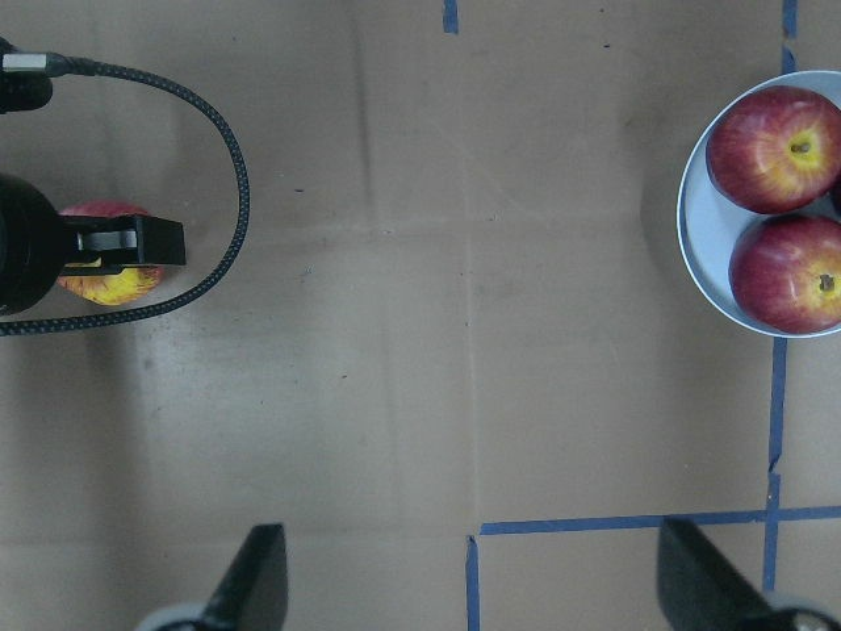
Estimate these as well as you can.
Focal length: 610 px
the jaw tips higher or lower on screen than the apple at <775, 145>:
lower
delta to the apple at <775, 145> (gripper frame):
right by 19.9 cm / up by 13.9 cm / forward by 22.4 cm
